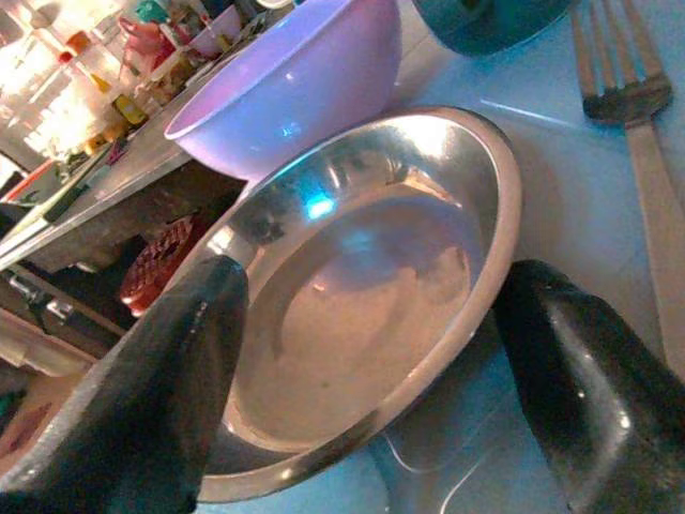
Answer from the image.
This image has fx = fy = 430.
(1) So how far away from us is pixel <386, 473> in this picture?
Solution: Approximately 10.2 cm.
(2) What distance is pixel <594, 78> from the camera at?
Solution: Approximately 14.6 cm.
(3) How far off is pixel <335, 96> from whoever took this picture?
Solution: Approximately 19.7 cm.
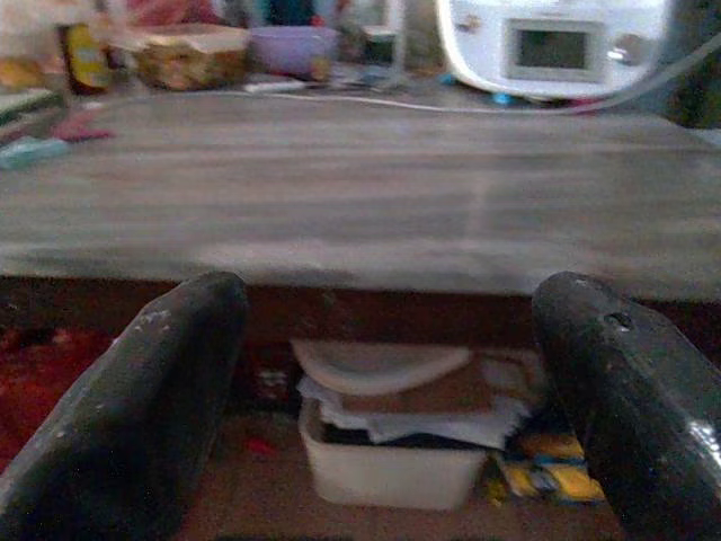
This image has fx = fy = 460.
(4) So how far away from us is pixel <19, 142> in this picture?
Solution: Approximately 39.3 cm.
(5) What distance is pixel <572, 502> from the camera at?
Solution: Approximately 83.6 cm.
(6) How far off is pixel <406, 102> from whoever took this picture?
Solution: Approximately 57.5 cm.
